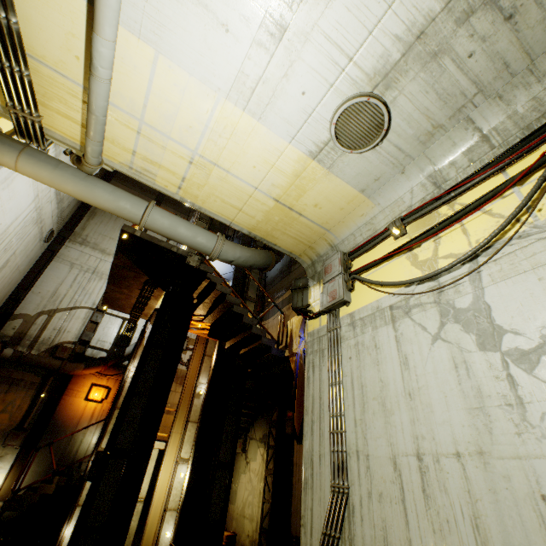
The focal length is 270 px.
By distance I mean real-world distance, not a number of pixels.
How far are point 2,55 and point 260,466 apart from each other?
13.1 meters

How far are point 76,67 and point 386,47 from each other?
159 inches

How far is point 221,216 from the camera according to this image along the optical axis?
5.65m

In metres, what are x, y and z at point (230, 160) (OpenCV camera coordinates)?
(-0.71, -1.90, 4.61)

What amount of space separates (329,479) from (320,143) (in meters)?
4.91

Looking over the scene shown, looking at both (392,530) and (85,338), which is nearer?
(392,530)

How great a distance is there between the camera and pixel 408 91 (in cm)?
356

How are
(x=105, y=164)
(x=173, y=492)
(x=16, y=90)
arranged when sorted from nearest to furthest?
(x=16, y=90) → (x=105, y=164) → (x=173, y=492)

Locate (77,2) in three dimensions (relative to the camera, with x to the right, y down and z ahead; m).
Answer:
(-2.27, -3.14, 3.17)

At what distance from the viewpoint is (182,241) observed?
5.54m

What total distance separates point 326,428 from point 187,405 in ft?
33.0

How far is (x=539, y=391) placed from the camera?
2.37 meters

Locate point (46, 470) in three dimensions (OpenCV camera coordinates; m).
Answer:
(-9.07, 7.91, 10.93)

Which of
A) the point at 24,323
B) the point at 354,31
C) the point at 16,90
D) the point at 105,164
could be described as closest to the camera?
the point at 354,31

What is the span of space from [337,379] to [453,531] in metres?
2.10

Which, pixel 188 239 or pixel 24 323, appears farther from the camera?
pixel 24 323

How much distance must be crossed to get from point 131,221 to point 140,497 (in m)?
11.4

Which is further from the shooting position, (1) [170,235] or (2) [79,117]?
(1) [170,235]

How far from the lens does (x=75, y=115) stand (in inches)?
167

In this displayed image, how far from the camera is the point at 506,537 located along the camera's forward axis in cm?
220

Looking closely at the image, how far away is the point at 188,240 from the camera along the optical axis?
18.1 feet

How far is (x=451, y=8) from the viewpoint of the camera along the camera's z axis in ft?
9.57

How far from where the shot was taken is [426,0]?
2.88 metres
